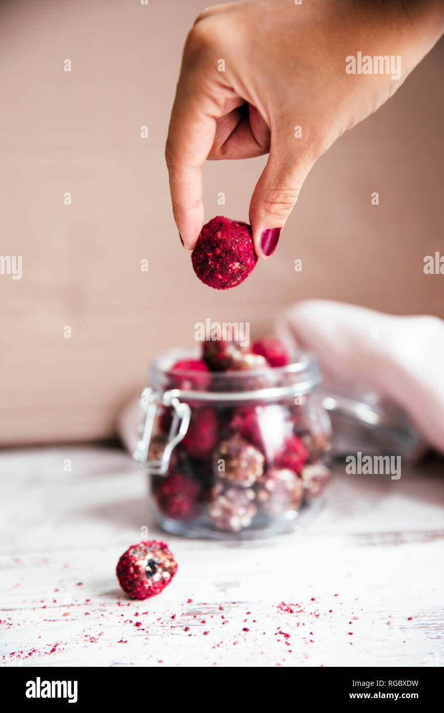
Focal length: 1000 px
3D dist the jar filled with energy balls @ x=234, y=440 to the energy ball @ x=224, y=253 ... 13.0cm
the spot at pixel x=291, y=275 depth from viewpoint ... 72.9cm
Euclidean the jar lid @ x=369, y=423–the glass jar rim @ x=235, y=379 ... 12.8cm
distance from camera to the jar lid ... 62.7cm
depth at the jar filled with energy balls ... 52.2cm
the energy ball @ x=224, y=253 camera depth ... 42.6cm
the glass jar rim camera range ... 53.6cm
